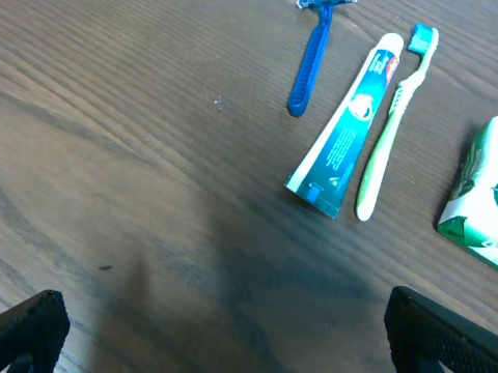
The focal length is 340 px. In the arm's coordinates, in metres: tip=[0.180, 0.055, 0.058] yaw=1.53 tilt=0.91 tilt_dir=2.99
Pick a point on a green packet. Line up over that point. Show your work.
Green packet: at (493, 221)
Where the gripper would land: (194, 323)
Gap right in the picture ≈ 0.151 m
Gap up in the picture ≈ 0.050 m
Picture right, in the arm's axes = (cos(yaw), sin(yaw)) = (cos(1.53), sin(1.53)) = (0.041, 0.999)
Picture up, in the arm's axes = (-sin(yaw), cos(yaw)) = (-0.999, 0.041)
Move = gap right × picture right + gap up × picture up = 0.151 × (0.041, 0.999) + 0.050 × (-0.999, 0.041) = (-0.044, 0.153) m
New position = tip + move = (0.180, 0.055) + (-0.044, 0.153) = (0.136, 0.208) m
Length of the move = √((-0.044)² + 0.153²) = 0.159 m
Lined up to begin with (within 0.02 m)? 0.159 ≥ 0.02, so no
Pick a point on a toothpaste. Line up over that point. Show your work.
Toothpaste: at (317, 181)
Where the gripper would land: (194, 323)
Gap right in the picture ≈ 0.065 m
Gap up in the picture ≈ 0.075 m
Picture right, in the arm's axes = (cos(yaw), sin(yaw)) = (cos(1.53), sin(1.53)) = (0.041, 0.999)
Picture up, in the arm's axes = (-sin(yaw), cos(yaw)) = (-0.999, 0.041)
Move = gap right × picture right + gap up × picture up = 0.065 × (0.041, 0.999) + 0.075 × (-0.999, 0.041) = (-0.072, 0.068) m
New position = tip + move = (0.180, 0.055) + (-0.072, 0.068) = (0.108, 0.123) m
Length of the move = √((-0.072)² + 0.068²) = 0.099 m
Lined up to begin with (within 0.02 m)? 0.099 ≥ 0.02, so no
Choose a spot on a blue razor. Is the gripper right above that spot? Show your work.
Blue razor: at (306, 77)
Where the gripper would land: (194, 323)
Gap right in the picture ≈ 0.068 m
Gap up in the picture ≈ 0.155 m
Picture right, in the arm's axes = (cos(yaw), sin(yaw)) = (cos(1.53), sin(1.53)) = (0.041, 0.999)
Picture up, in the arm's axes = (-sin(yaw), cos(yaw)) = (-0.999, 0.041)
Move = gap right × picture right + gap up × picture up = 0.068 × (0.041, 0.999) + 0.155 × (-0.999, 0.041) = (-0.152, 0.074) m
New position = tip + move = (0.180, 0.055) + (-0.152, 0.074) = (0.028, 0.129) m
Length of the move = √((-0.152)² + 0.074²) = 0.169 m
Lined up (within 0.02 m)? 0.169 ≥ 0.02, so no
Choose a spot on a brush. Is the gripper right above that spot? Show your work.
Brush: at (424, 40)
Where the gripper would land: (194, 323)
Gap right in the picture ≈ 0.165 m
Gap up in the picture ≈ 0.201 m
Picture right, in the arm's axes = (cos(yaw), sin(yaw)) = (cos(1.53), sin(1.53)) = (0.041, 0.999)
Picture up, in the arm's axes = (-sin(yaw), cos(yaw)) = (-0.999, 0.041)
Move = gap right × picture right + gap up × picture up = 0.165 × (0.041, 0.999) + 0.201 × (-0.999, 0.041) = (-0.194, 0.173) m
New position = tip + move = (0.180, 0.055) + (-0.194, 0.173) = (-0.014, 0.228) m
Length of the move = √((-0.194)² + 0.173²) = 0.260 m
Lined up (within 0.02 m)? 0.260 ≥ 0.02, so no
